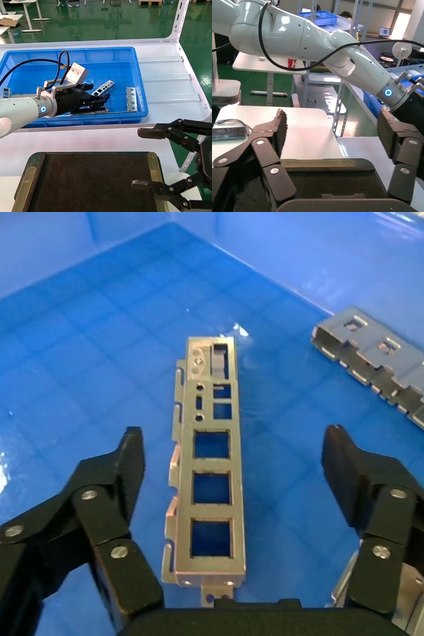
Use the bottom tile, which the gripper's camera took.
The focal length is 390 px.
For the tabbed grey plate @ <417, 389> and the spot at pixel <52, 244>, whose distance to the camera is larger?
spot at pixel <52, 244>

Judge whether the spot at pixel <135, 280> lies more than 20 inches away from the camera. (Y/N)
N

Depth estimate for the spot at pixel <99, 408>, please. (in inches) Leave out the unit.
8.1

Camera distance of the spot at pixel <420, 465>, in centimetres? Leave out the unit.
18.7

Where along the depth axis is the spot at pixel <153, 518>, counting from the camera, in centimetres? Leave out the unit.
17.2

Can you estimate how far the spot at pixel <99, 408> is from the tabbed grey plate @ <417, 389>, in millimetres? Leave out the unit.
167

